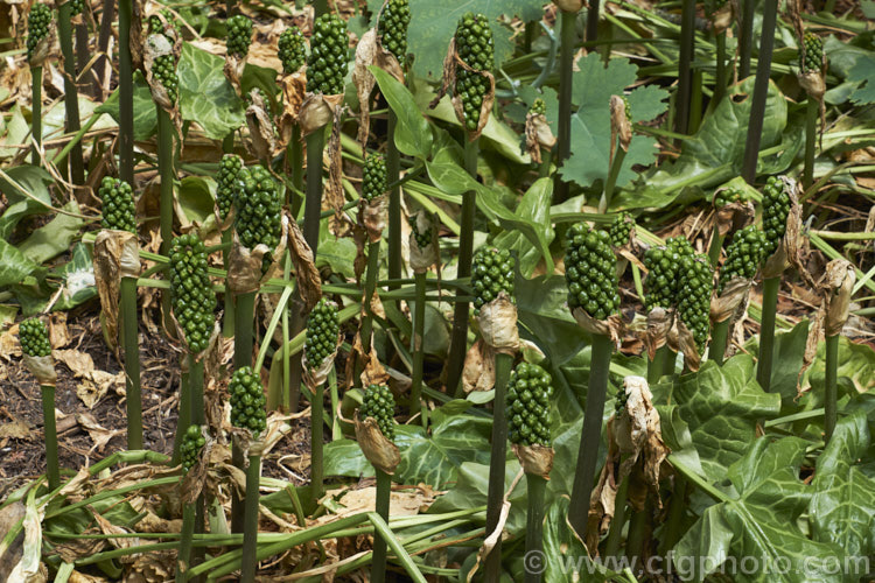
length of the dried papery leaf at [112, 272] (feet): 0.3
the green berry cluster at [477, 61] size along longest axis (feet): 0.3
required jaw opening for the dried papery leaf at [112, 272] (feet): 0.1
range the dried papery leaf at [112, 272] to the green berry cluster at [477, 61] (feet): 1.1
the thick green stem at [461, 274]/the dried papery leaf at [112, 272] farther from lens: thick green stem
